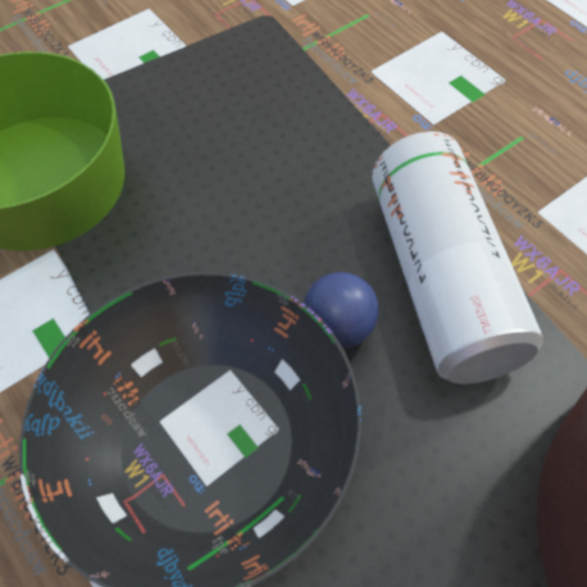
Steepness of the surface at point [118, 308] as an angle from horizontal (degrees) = 70
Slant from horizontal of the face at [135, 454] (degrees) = 0
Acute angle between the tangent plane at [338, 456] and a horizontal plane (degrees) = 57
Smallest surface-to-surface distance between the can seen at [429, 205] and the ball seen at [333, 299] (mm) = 19
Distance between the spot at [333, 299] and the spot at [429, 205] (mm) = 71
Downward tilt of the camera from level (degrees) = 60
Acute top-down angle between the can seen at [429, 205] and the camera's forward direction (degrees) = 8
